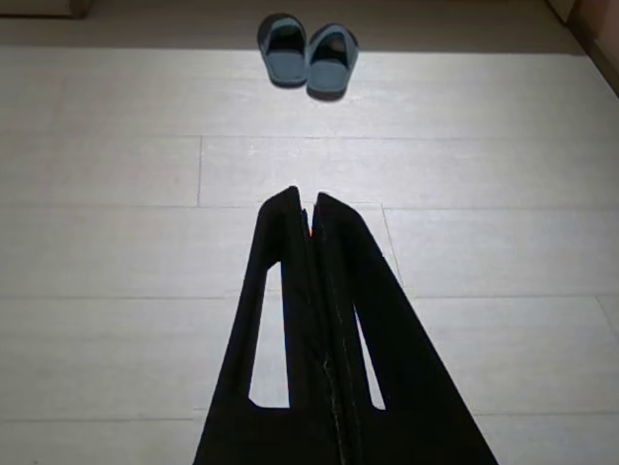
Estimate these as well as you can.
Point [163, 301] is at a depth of 905mm.
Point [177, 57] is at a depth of 1374mm.
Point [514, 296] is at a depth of 982mm.
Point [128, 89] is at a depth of 1274mm.
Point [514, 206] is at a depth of 1132mm.
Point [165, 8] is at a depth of 1516mm.
